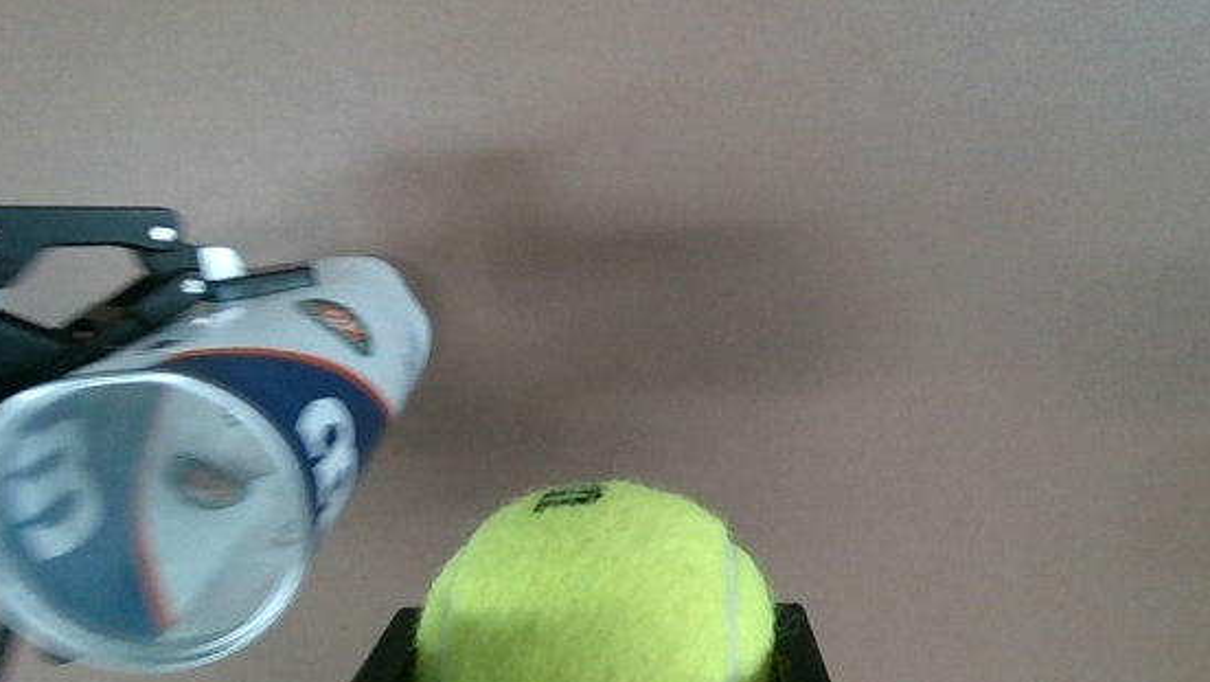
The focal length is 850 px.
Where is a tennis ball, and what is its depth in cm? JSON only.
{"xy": [595, 634], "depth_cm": 12.5}
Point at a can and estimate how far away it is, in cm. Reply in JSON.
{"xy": [147, 503], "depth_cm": 25.6}
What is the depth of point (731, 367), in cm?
38.7
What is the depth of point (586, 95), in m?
0.370
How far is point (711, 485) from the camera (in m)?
0.403
